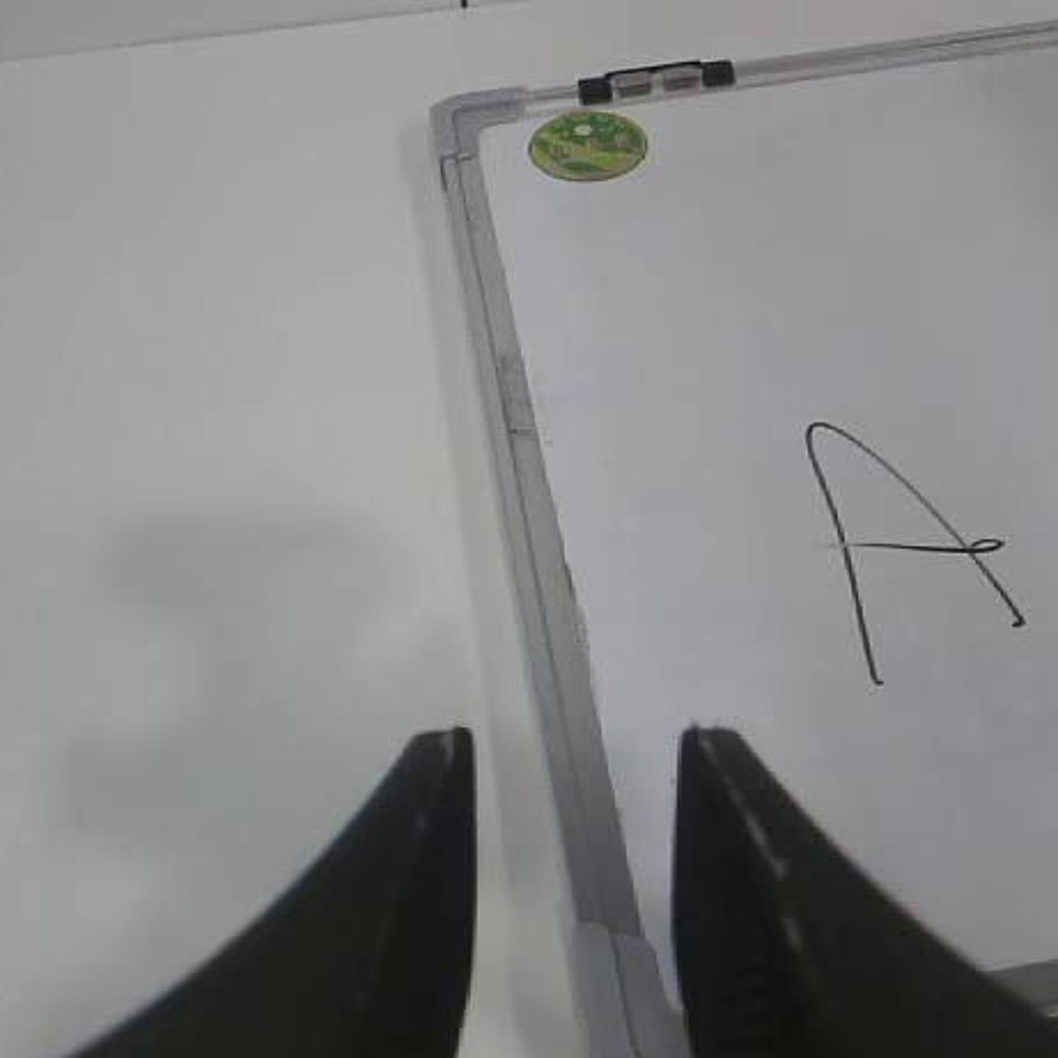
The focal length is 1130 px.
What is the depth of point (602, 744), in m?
0.345
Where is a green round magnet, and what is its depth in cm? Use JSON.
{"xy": [581, 143], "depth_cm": 54.4}
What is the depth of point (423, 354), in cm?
45.8
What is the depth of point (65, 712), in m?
0.361
